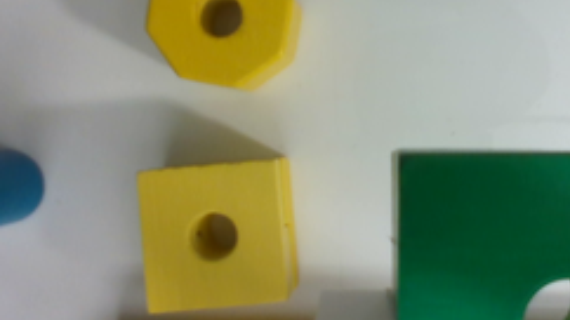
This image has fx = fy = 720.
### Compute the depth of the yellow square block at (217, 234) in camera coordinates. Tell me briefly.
Roughly 28.2 cm from the viewpoint.

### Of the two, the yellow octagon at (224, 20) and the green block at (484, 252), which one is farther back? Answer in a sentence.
My answer is the yellow octagon.

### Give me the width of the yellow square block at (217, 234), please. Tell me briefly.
Roughly 5.2 cm.

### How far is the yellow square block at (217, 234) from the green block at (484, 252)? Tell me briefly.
Estimated: 23.8 cm.

